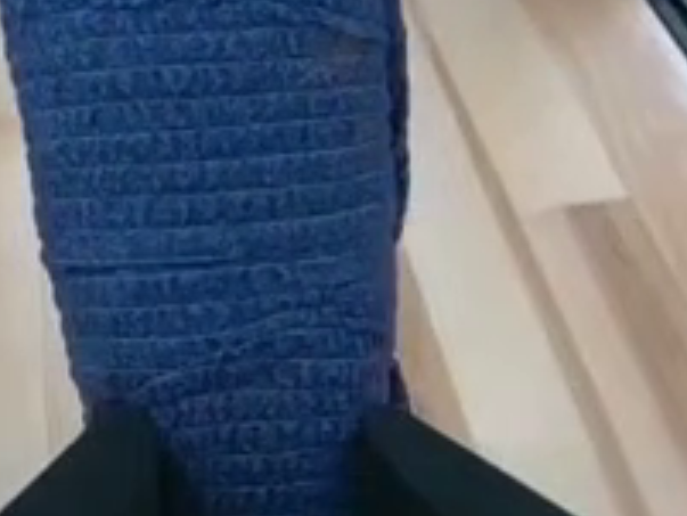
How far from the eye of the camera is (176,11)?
0.321 ft

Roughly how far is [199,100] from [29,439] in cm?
28.1

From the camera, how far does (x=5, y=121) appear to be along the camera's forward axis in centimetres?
46.1

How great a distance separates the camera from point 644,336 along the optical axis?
0.391m

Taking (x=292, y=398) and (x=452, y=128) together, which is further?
(x=452, y=128)

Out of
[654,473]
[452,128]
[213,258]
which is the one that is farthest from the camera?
[452,128]

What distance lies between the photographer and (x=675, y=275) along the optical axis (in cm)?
40.9

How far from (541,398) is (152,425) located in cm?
28.6

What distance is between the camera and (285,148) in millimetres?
101

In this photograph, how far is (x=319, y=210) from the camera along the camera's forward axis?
10.3 cm

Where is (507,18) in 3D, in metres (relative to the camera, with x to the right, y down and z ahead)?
(0.070, -0.107, 0.511)

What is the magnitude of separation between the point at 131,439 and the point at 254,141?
29 millimetres

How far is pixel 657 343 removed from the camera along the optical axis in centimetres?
38.9

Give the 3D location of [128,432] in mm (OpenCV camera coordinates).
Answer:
(-19, 15, 96)

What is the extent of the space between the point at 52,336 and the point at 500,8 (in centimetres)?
25.8

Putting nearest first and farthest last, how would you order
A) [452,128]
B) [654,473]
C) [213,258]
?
[213,258] < [654,473] < [452,128]

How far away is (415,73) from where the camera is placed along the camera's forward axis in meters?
0.484

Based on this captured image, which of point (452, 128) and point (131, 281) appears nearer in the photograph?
point (131, 281)

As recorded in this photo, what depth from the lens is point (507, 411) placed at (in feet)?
1.210

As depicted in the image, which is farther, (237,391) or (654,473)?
(654,473)

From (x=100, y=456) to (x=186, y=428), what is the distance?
0.51 inches

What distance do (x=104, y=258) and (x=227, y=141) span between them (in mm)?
16

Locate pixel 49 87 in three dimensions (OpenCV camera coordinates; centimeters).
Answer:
(-2.8, -1.6, 10.1)
